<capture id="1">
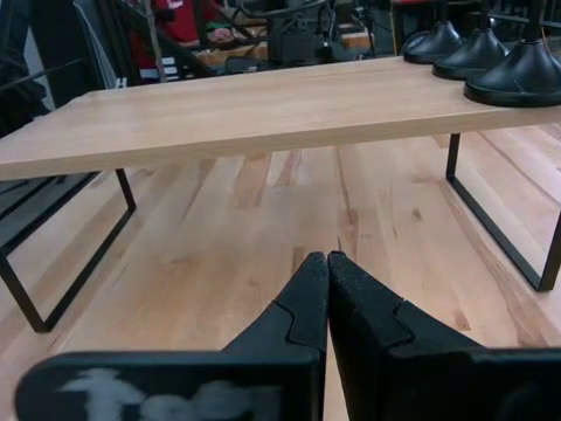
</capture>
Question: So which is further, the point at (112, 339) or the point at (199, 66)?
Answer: point at (199, 66)

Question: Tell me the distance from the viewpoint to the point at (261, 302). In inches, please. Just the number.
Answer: 12.4

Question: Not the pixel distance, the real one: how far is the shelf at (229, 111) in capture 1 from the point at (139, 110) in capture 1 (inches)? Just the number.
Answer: 3.3

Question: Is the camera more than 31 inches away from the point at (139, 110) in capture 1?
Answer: no

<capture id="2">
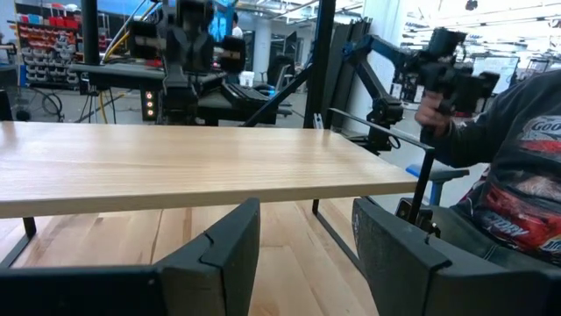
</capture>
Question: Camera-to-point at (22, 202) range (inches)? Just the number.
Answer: 8.6

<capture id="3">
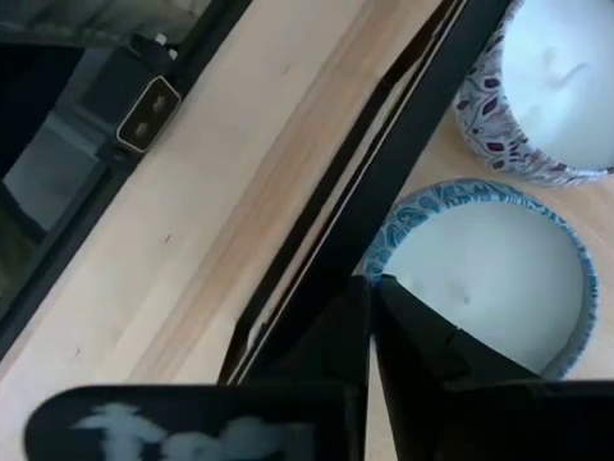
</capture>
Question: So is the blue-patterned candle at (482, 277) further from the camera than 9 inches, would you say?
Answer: no

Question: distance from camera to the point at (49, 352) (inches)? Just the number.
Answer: 10.7

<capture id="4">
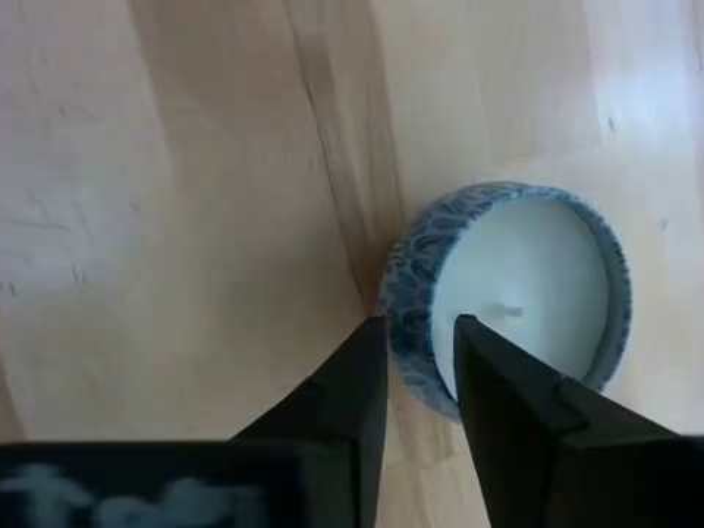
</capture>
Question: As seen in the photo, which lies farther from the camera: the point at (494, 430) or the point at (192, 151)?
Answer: point at (192, 151)

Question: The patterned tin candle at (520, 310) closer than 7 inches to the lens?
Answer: yes

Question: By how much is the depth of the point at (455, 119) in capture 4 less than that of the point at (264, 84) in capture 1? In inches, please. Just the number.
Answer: 7.7

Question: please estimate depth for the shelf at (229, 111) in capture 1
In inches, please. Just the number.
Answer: 10.9

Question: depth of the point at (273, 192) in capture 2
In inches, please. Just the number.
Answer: 11.0

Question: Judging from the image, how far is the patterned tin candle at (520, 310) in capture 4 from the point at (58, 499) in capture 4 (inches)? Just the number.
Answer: 4.5

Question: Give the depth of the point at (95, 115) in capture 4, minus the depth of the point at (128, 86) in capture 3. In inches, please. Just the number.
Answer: -4.1

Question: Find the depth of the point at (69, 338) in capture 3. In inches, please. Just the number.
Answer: 10.7

